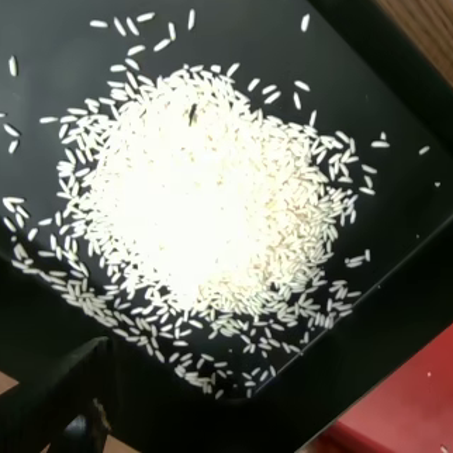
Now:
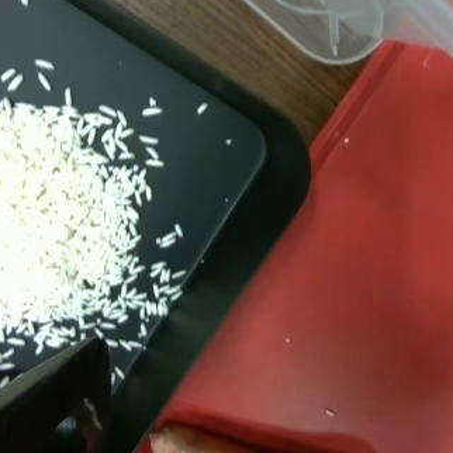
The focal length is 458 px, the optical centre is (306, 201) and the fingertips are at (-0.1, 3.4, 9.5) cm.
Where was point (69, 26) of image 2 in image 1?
[333, 55]
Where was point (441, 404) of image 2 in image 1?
out of view
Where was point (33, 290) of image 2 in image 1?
[231, 283]
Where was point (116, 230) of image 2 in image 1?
[314, 244]
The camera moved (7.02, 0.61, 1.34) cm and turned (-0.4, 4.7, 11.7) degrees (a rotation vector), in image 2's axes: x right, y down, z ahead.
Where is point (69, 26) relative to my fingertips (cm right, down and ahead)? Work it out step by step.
Match in image 1: (333, 55)
Lens distortion: small
Corrected for the turn = (333, 55) rotated by (0.4, -4.7, -11.7) degrees = (265, 53)
Shift in x = 265 - 69 = 196 px
Pixels from centre = 265 - 306 = -41 px
Depth = (focal length × move right - pixels from centre × move ahead) / shift = (458 × 7.02 - (-41) × 1.34) / 196 = (3215.16 - (-54.94)) / 196 = 3270.1 / 196 = 16.7 cm
Right of the camera = (x - centre x) × depth / focal length = (69 - 306) × 16.7 / 458 = -8.6 cm
Down from the camera = (y - centre y) × depth / focal length = (26 - 201) × 16.7 / 458 = -6.4 cm
From the fingertips = (right, down, depth) - fingertips = (-8.6, -6.4, 16.7) - (-0.1, 3.4, 9.5) = (-8.5, -9.8, 7.2) cm
If I closed now, would that point be between the fingertips? no
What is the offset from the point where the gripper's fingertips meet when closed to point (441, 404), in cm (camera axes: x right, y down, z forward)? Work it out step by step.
Match in image 1: out of view, so can't triangulate
Depth ≈ 26.3 cm
Right of the camera ≈ 7.8 cm
Down from the camera ≈ 11.8 cm
From the fingertips = (right, down, depth) - fingertips = (7.8, 11.8, 26.3) - (-0.1, 3.4, 9.5) = (7.9, 8.4, 16.8) cm
If I closed now, would that point be between the fingertips? no
